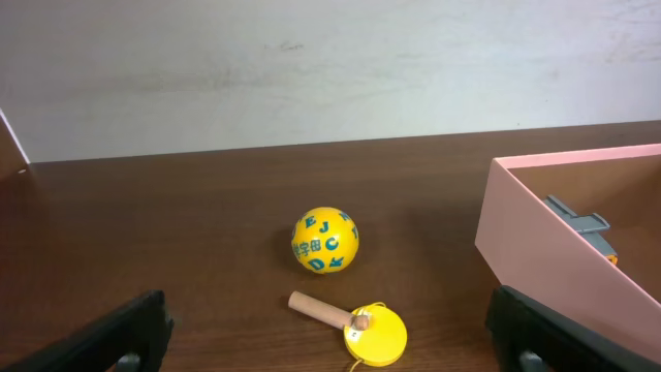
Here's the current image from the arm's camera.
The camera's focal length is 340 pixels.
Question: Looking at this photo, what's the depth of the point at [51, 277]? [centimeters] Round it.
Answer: 35 cm

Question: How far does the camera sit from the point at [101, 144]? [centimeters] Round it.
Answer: 60 cm

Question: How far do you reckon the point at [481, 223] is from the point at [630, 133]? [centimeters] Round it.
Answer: 47 cm

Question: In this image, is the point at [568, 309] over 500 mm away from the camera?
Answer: no

